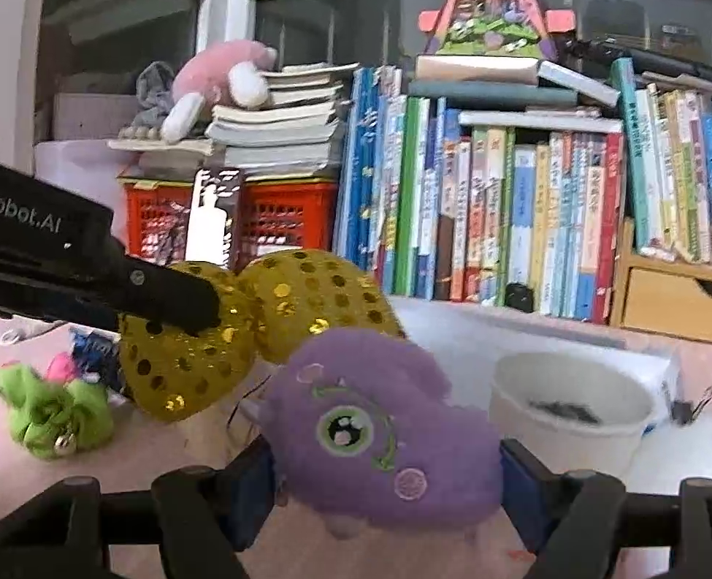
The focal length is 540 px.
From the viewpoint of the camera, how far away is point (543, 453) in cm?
18.8

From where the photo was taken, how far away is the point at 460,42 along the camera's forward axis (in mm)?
689

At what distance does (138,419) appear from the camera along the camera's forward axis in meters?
0.34

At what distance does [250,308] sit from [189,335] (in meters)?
0.03

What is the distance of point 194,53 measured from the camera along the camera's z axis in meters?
0.96

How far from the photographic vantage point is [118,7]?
30.48 inches

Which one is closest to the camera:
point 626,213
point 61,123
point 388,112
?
point 626,213

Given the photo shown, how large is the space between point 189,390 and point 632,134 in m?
0.60

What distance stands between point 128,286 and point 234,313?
4.9 centimetres

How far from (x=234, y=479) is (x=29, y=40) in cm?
79.5

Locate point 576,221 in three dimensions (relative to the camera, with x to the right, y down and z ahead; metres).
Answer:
(0.268, -0.085, 0.625)

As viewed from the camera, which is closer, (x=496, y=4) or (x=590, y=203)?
(x=590, y=203)

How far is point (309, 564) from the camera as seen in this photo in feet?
0.73

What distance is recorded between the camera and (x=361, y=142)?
0.68 meters

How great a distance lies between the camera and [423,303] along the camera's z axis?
0.68 metres

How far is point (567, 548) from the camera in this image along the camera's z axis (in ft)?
0.21

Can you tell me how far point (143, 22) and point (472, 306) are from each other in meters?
0.74

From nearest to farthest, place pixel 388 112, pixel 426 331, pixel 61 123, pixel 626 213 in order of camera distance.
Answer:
pixel 426 331
pixel 626 213
pixel 388 112
pixel 61 123

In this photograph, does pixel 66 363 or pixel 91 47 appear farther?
pixel 91 47

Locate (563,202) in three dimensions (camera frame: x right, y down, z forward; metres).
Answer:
(0.253, -0.108, 0.629)

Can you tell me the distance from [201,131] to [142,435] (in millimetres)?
539

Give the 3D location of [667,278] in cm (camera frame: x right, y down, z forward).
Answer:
(34.9, -1.6, 54.2)

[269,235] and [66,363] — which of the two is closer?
[66,363]
